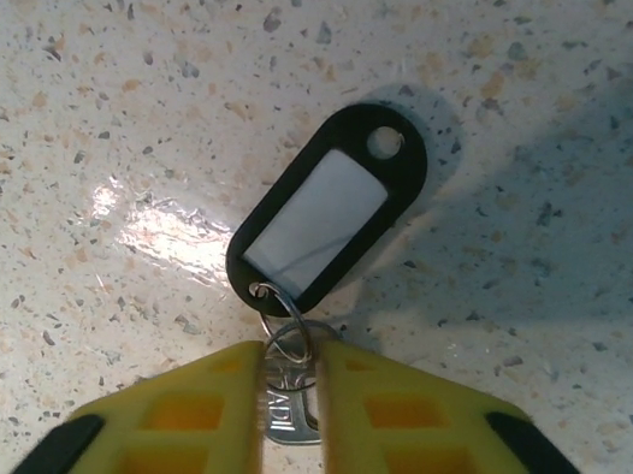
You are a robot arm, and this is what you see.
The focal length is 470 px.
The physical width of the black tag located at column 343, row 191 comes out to 0.9 inches.
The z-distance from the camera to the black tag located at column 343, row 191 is 3.6 inches.
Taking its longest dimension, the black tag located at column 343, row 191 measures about 1.9 inches.
